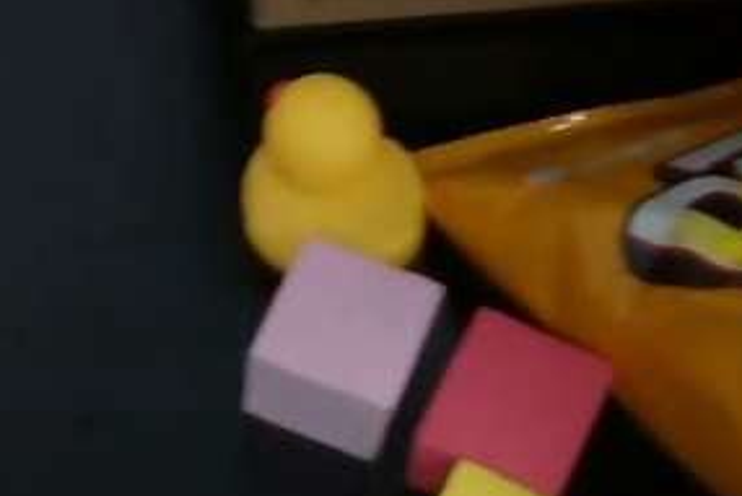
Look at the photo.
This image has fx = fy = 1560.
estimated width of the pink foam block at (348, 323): 38mm
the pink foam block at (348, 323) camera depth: 384mm
